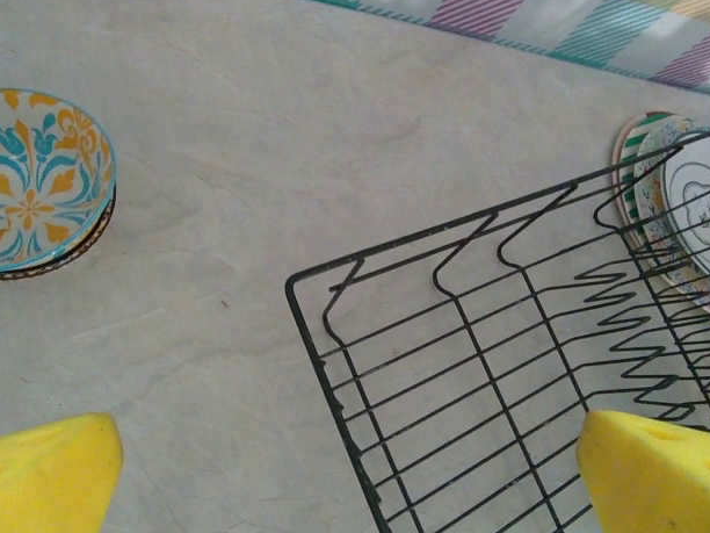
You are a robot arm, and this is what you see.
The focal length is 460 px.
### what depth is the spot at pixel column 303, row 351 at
Approx. 14.2 inches

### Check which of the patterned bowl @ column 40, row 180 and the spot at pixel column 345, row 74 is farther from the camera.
The spot at pixel column 345, row 74

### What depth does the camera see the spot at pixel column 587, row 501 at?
Approx. 16.1 inches

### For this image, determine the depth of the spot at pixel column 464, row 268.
Approx. 17.0 inches

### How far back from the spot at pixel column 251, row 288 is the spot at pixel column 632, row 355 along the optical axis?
Approx. 4.5 inches

